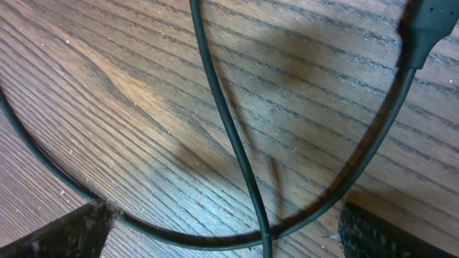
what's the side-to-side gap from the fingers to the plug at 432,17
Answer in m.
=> To be in line with the plug at 432,17, the fingertips should slide 0.065 metres right.
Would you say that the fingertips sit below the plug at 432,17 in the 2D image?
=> Yes.
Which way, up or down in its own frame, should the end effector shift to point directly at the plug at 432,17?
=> In the gripper's frame, the vertical direction toward the plug at 432,17 is up.
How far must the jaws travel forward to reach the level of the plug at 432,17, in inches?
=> Counting only the direction the gripper points, the plug at 432,17 is ahead of the jaw tips by 0.4 inches.
